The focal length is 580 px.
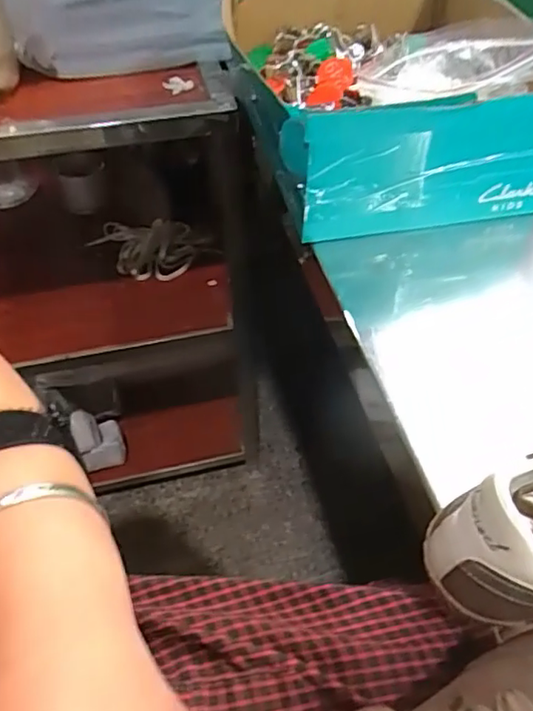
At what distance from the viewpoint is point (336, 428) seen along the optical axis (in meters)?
1.349

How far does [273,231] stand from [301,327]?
0.216 metres

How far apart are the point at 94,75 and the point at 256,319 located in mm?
574

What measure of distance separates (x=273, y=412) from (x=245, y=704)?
0.993 m

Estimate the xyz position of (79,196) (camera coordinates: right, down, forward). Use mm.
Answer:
(-318, -269, 1039)

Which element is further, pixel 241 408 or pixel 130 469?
pixel 241 408

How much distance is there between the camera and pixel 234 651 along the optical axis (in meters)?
0.301

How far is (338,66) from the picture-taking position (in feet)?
1.793

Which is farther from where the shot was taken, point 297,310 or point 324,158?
point 297,310

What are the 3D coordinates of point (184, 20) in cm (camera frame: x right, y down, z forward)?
(-8.8, -36.1, 67.0)

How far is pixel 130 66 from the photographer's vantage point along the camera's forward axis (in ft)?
2.322

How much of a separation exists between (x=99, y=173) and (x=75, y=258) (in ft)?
0.486

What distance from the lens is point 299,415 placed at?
53.15 inches

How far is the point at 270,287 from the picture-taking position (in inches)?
44.90

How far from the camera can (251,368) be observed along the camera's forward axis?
4.187 feet

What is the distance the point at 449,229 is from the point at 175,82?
368 mm

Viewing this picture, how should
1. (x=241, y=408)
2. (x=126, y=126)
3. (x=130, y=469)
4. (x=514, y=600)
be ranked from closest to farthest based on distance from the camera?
1. (x=514, y=600)
2. (x=126, y=126)
3. (x=130, y=469)
4. (x=241, y=408)

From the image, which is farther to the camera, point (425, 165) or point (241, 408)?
point (241, 408)

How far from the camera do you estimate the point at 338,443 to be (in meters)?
1.366

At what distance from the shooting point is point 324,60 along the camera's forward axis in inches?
22.15

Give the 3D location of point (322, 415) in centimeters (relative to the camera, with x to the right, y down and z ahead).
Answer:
(13.1, 14.1, 134.0)

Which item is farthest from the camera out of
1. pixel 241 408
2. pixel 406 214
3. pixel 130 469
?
pixel 241 408

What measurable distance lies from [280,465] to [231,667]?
881mm
